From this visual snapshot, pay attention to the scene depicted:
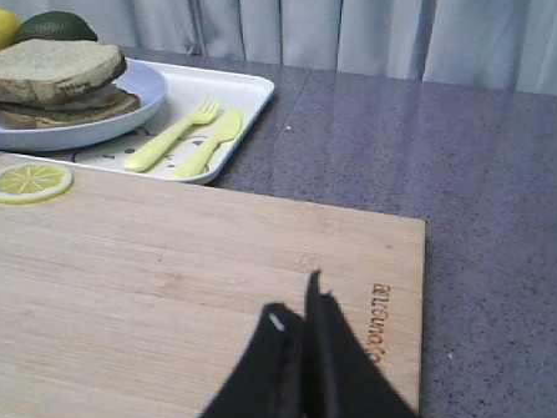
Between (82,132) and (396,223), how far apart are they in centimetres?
26.3

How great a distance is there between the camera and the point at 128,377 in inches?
11.71

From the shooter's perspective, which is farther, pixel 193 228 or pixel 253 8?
pixel 253 8

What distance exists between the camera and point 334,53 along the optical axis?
2.506ft

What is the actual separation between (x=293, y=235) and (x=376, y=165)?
0.552 ft

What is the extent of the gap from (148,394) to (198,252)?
114 millimetres

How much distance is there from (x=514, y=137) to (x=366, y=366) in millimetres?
587

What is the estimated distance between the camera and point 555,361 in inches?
13.56

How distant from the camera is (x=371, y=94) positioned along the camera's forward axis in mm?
713

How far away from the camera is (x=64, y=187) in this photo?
44.2 centimetres

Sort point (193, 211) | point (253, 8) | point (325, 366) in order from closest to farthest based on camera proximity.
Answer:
point (325, 366) → point (193, 211) → point (253, 8)

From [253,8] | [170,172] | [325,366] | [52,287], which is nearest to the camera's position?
[325,366]

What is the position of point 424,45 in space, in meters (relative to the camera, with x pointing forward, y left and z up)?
(0.750, -0.181, 0.202)

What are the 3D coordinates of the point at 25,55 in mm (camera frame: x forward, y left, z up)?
(564, 231, 140)

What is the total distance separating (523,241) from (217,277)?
23.3cm

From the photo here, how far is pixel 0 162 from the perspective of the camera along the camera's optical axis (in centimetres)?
47.4

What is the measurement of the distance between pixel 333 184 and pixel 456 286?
151 millimetres

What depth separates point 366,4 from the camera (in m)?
0.719

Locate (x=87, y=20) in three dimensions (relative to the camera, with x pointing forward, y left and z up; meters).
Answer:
(0.814, 0.253, 0.250)

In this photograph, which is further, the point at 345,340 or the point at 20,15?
the point at 20,15

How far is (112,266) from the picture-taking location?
37.0cm

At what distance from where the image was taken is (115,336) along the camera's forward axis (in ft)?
1.052

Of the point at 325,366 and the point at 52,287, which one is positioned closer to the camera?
the point at 325,366
